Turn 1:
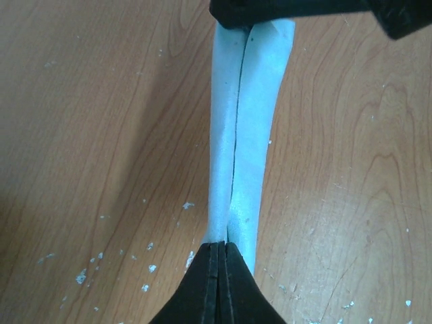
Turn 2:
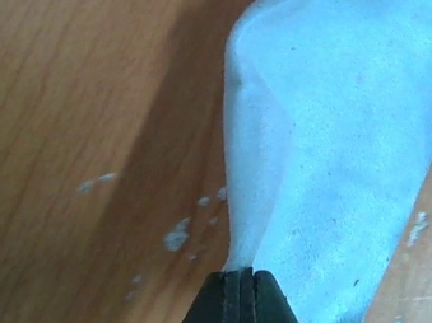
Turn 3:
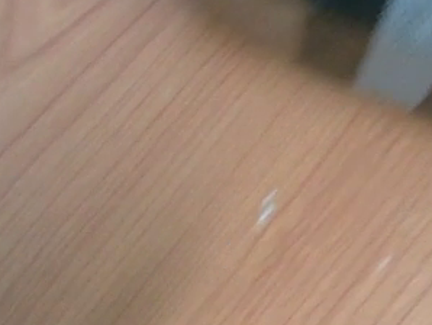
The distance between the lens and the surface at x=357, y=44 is 5.1 inches.
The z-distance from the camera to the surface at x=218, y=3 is 6.5 inches.
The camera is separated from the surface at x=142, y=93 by 6.6 inches.
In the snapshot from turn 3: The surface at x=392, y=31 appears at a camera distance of 4.8 inches.
